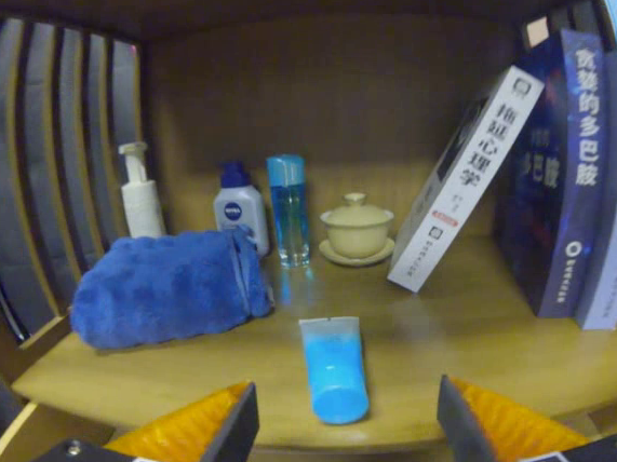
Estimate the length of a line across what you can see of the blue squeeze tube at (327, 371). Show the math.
Real size ≈ 3.1 cm
Opposite edges: (307, 374), (363, 366)
Size in pixels = √((363 - 307)² + (374 - 366)²) = 57 px
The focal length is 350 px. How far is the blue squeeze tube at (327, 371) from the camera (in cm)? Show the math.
Distance from the camera = focal length × real size / size in pixels = 350 × 3.1 / 57 = 19.0 cm
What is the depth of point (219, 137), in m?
0.426
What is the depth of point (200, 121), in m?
0.416
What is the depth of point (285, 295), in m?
0.333
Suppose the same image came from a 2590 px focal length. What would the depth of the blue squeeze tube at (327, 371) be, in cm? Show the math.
Distance from the camera = focal length × real size / size in pixels = 2590 × 3.1 / 57 = 140.9 cm
